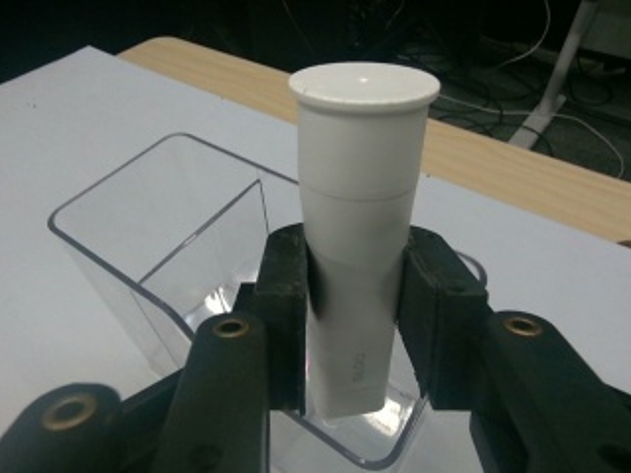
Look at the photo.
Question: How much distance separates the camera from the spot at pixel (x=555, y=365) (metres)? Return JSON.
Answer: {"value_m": 0.06}

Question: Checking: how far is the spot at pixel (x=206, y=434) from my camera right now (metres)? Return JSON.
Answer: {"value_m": 0.05}

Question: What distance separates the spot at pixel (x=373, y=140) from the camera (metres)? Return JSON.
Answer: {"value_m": 0.07}

